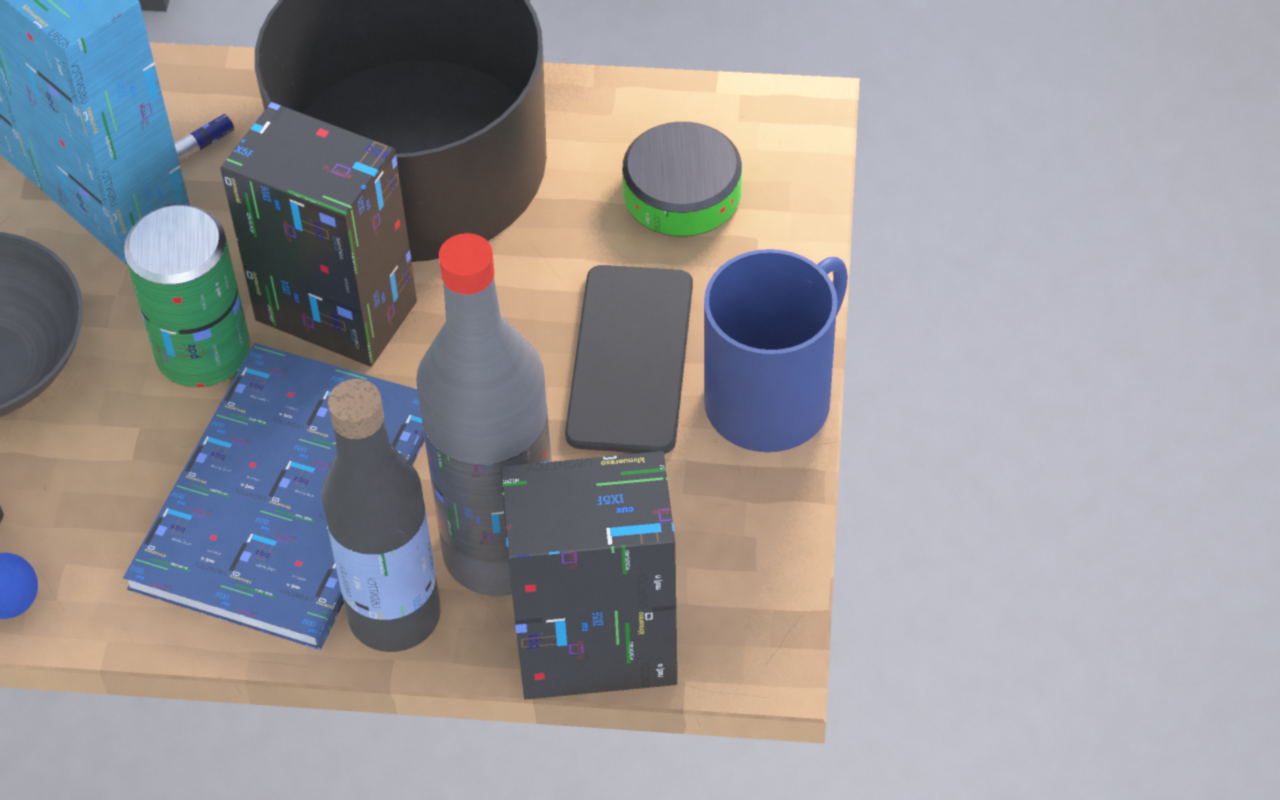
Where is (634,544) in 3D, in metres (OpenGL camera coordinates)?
(-0.003, -0.083, -1.474)

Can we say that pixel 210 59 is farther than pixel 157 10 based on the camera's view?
No

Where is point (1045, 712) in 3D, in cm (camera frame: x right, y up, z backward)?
(40.8, -31.4, -258.3)

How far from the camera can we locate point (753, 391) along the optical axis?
1659mm

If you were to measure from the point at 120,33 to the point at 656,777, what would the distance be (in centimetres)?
112.9

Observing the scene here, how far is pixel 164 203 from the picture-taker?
1806 millimetres

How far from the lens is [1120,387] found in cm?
281.7

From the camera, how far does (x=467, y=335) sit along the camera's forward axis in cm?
146.4

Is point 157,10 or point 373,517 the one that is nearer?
point 373,517

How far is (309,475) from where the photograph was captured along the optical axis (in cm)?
169.0

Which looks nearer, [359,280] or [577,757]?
[359,280]

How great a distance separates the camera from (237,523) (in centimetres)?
166.9

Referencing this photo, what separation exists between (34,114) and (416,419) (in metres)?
0.34

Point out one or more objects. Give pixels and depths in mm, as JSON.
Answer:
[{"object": "bottle", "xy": [478, 415], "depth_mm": 1495}]

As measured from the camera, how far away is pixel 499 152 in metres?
1.76

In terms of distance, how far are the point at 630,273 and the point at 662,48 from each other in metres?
1.38

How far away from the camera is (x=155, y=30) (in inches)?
124.53

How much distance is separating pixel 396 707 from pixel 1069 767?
1.10 m
